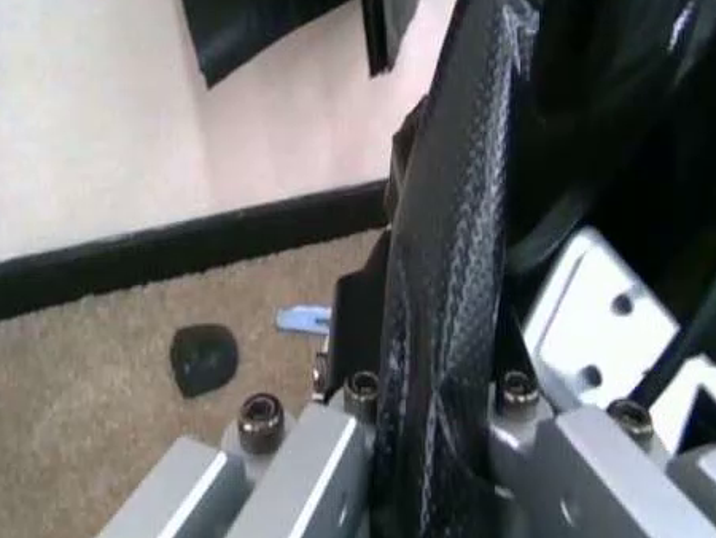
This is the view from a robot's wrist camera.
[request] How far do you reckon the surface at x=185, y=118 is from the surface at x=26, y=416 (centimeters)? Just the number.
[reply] 23.3
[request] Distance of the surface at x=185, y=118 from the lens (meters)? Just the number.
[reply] 0.451
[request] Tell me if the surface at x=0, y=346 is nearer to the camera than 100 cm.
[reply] Yes.
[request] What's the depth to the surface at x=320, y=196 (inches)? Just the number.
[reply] 22.1
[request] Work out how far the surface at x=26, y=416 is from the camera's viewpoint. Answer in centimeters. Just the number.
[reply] 43.9
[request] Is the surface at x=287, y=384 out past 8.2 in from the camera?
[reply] Yes.
